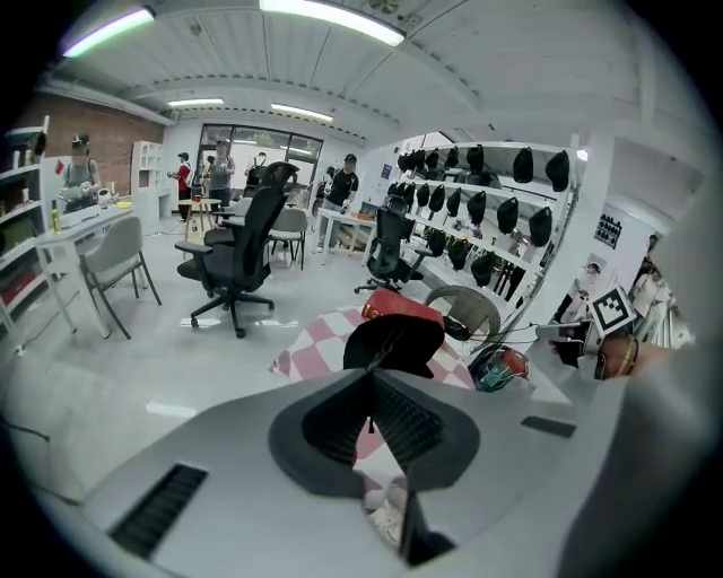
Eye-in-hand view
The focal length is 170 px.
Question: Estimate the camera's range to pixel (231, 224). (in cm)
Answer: 112.8 cm

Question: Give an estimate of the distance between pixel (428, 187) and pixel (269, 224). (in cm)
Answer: 158.2 cm

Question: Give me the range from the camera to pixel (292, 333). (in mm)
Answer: 1234 mm

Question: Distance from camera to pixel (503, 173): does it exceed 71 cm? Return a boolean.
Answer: True

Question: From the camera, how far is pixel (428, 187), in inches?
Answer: 63.6 in

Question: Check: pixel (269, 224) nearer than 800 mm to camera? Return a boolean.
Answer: False

